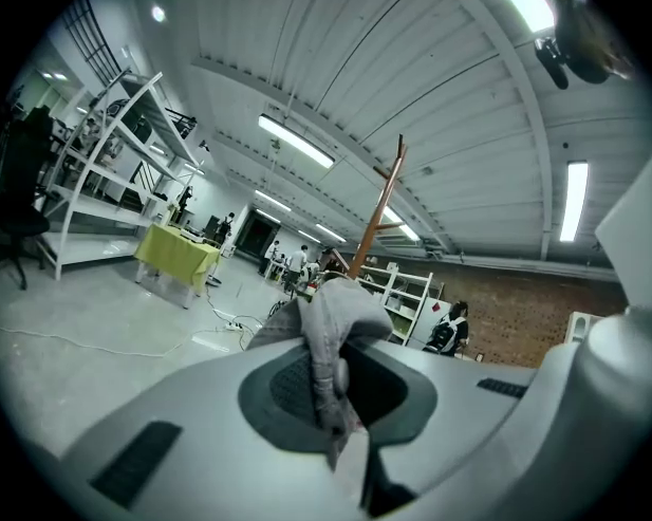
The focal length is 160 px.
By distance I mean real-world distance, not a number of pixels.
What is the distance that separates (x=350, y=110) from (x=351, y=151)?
1.608ft

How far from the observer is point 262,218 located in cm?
498.6

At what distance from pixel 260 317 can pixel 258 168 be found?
11.087ft

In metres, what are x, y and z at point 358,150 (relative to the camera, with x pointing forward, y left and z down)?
(1.763, -0.410, -1.408)

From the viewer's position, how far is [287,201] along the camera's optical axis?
4.497 m

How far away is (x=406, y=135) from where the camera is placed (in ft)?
4.499

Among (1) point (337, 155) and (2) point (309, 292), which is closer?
(1) point (337, 155)

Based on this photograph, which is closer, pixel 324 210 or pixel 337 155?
pixel 337 155

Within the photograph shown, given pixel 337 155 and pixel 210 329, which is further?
pixel 337 155

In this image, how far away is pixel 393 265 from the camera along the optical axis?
3.732 metres

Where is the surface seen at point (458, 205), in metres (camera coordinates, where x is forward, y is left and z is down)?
(1.893, -1.982, -0.827)

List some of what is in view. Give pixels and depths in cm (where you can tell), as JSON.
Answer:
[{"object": "cap", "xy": [329, 337]}, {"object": "coat rack", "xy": [370, 234], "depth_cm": 48.6}]

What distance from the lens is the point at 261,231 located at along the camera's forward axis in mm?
5252

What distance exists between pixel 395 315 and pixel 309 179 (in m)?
3.476

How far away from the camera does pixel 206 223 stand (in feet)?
13.663

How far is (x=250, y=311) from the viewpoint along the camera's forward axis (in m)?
2.333

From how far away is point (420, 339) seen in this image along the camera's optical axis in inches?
93.91

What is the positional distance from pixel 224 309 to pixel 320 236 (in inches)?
146.61
